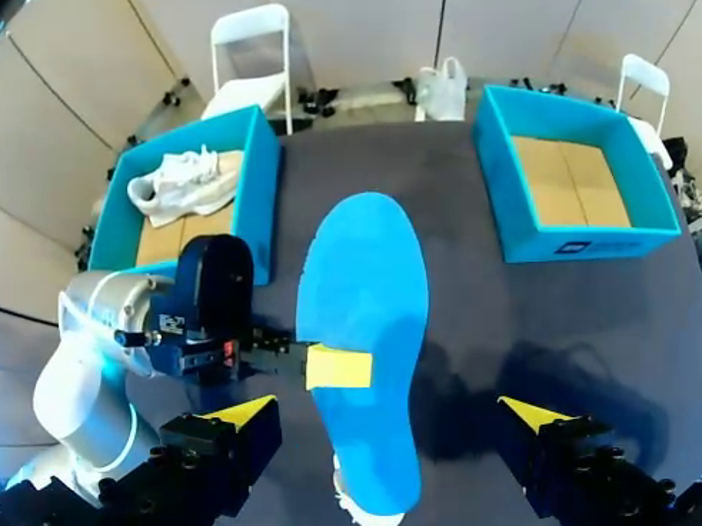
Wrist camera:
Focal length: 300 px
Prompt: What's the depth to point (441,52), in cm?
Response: About 135.7 cm.

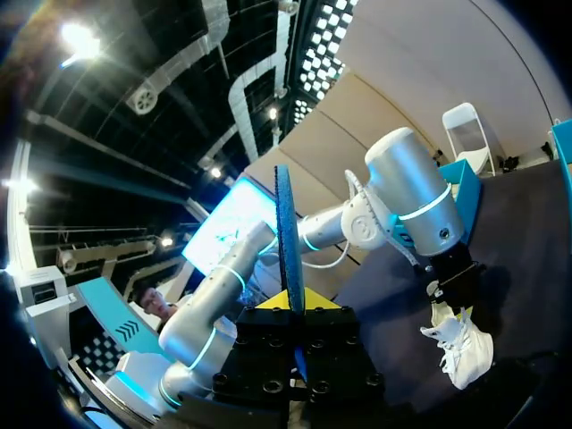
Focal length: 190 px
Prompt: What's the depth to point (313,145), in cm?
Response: About 235.1 cm.

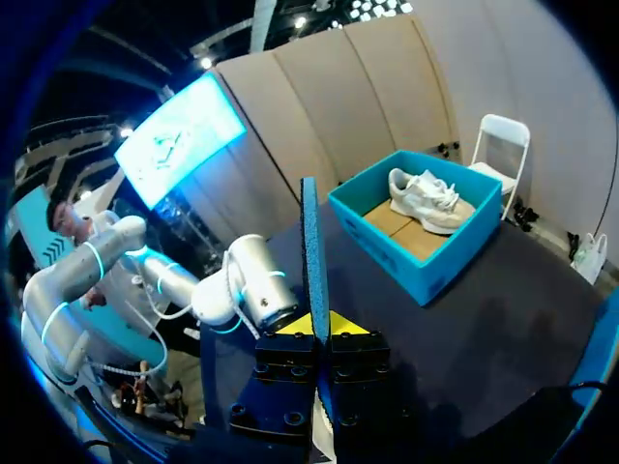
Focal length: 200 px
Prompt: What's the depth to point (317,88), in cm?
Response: About 168.3 cm.

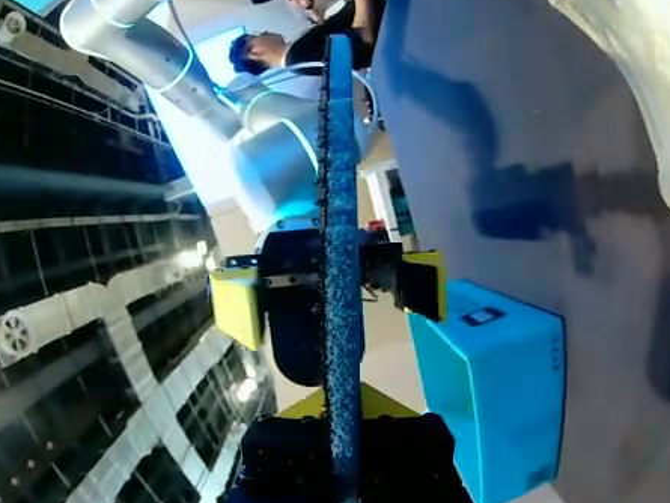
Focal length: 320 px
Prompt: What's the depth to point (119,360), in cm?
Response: About 365.8 cm.

